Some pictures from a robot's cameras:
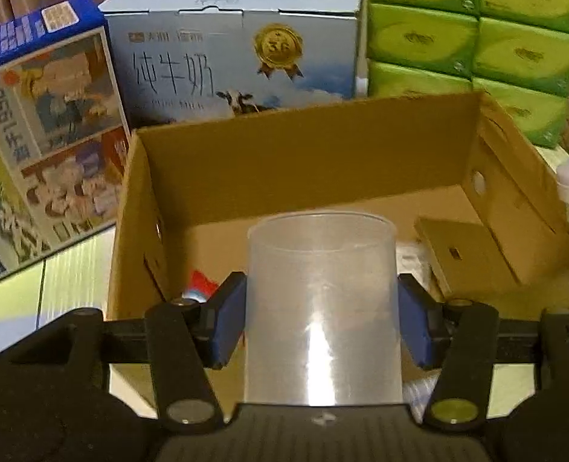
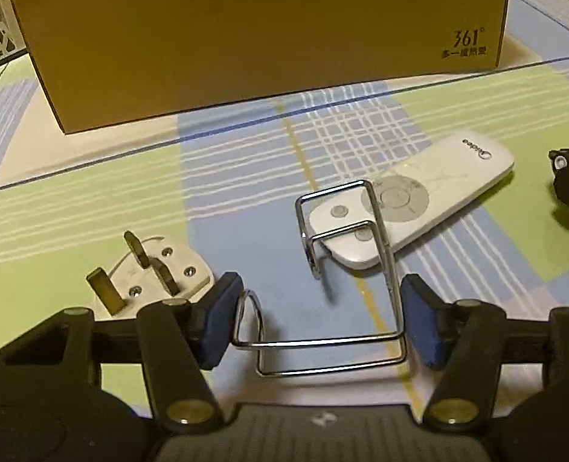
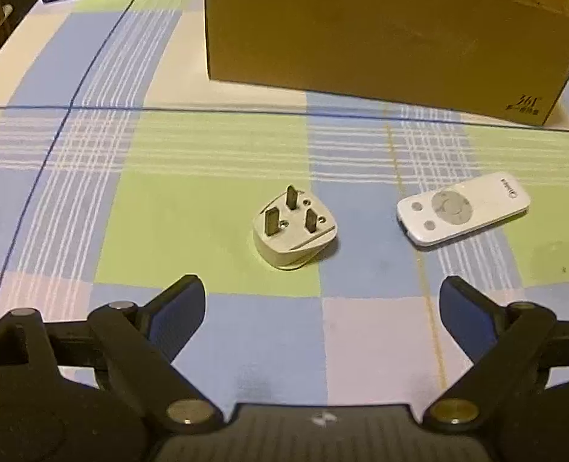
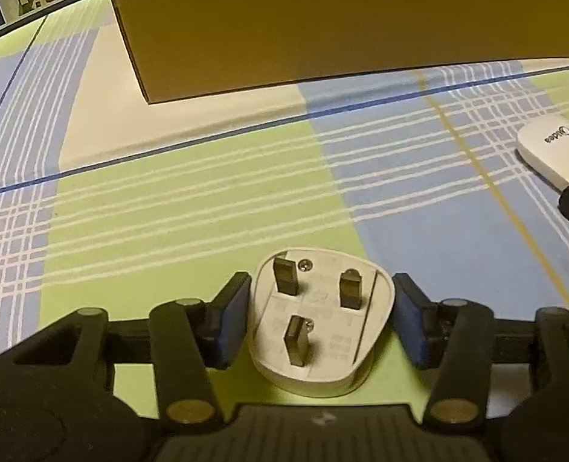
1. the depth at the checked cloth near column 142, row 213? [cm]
20.6
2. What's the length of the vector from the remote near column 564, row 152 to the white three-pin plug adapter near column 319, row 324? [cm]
14.5
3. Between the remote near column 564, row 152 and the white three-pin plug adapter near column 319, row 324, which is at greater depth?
remote
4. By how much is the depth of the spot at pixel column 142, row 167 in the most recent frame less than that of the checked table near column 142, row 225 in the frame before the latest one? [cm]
7.6
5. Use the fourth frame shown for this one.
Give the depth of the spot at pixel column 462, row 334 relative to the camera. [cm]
8.8
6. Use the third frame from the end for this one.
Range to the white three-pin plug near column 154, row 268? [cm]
17.5
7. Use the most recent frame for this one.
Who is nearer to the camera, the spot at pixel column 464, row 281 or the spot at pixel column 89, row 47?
spot at pixel column 464, row 281
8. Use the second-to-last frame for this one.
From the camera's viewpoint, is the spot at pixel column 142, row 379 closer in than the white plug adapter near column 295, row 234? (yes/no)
yes
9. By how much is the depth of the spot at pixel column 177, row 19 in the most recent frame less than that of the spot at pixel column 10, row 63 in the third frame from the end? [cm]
20.8
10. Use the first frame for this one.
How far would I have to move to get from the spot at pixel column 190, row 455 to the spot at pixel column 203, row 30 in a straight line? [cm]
39.3
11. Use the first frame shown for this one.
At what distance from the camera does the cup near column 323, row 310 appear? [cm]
12.9
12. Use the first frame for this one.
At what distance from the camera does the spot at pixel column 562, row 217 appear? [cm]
29.6
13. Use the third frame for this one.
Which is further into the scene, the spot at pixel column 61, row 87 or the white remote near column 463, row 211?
spot at pixel column 61, row 87
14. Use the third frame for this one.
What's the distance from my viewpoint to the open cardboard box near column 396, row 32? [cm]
32.5
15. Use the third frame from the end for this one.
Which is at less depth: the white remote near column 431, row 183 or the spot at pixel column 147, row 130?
white remote near column 431, row 183
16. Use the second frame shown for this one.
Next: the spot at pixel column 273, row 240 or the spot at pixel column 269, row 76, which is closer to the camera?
spot at pixel column 273, row 240
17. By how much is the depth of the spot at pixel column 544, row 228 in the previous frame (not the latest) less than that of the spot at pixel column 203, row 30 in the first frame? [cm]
6.4
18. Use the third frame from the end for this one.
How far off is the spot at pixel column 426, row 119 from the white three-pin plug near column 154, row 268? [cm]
18.6
